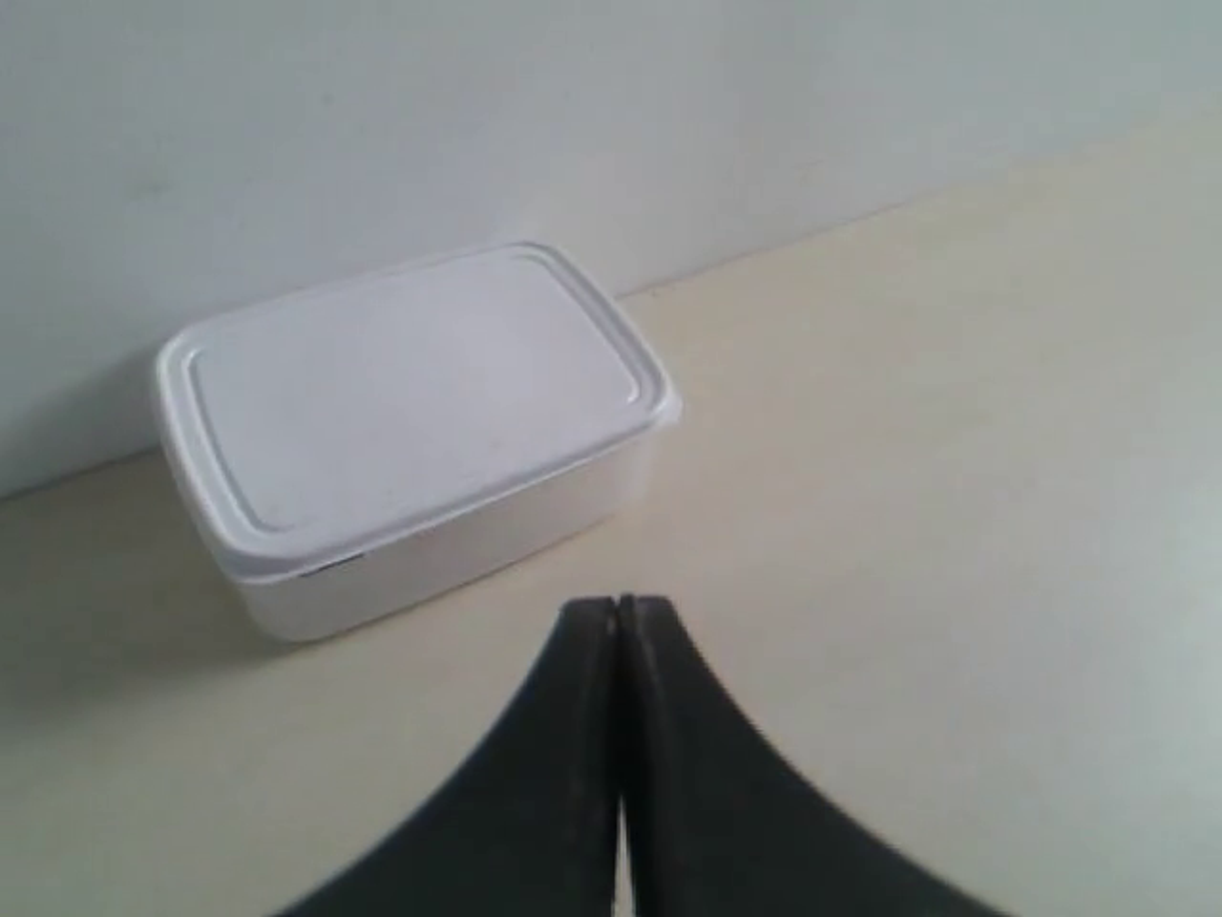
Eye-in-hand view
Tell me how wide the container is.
0.189 metres.
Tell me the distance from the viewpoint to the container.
0.364 metres.
